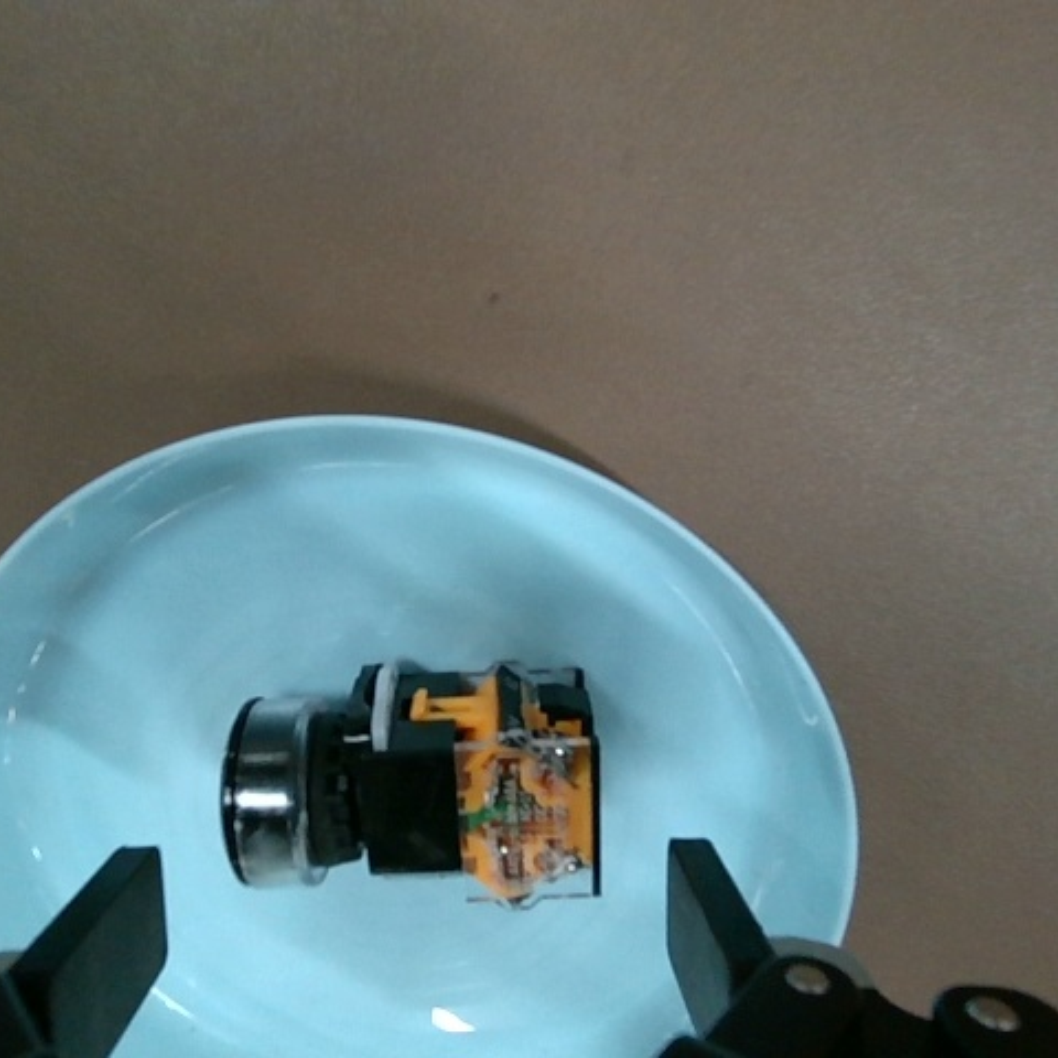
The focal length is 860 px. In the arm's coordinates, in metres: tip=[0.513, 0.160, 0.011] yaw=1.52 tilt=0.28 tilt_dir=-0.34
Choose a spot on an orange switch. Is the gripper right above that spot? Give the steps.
Orange switch: at (424, 776)
Spot straight below the gripper: (420, 861)
Gap right in the image: about 0.003 m
Gap up in the image: about 0.024 m
Image right, in the arm's axes = (cos(yaw), sin(yaw)) = (cos(1.52), sin(1.52)) = (0.051, 0.999)
Image up, in the arm's axes = (-sin(yaw), cos(yaw)) = (-0.999, 0.051)
Move = gap right * image right + gap up * image up = 0.003 * (0.051, 0.999) + 0.024 * (-0.999, 0.051) = (-0.024, 0.004) m
Goal = tip + move = (0.513, 0.160) + (-0.024, 0.004) = (0.489, 0.164) m
Distance to move = sqrt((-0.024)^2 + 0.004^2) = 0.024 m
Lined up (within 0.02 m)? 0.024 >= 0.02, so no
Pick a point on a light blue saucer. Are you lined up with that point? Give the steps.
Light blue saucer: at (93, 596)
Spot straight below the gripper: (420, 861)
Gap right in the image: about -0.067 m
Gap up in the image: about 0.046 m
Image right, in the arm's axes = (cos(yaw), sin(yaw)) = (cos(1.52), sin(1.52)) = (0.051, 0.999)
Image up, in the arm's axes = (-sin(yaw), cos(yaw)) = (-0.999, 0.051)
Move = gap right * image right + gap up * image up = -0.067 * (0.051, 0.999) + 0.046 * (-0.999, 0.051) = (-0.049, -0.065) m
Goal = tip + move = (0.513, 0.160) + (-0.049, -0.065) = (0.464, 0.095) m
Distance to move = sqrt((-0.049)^2 + (-0.065)^2) = 0.081 m
Lined up (within 0.02 m)? 0.081 >= 0.02, so no
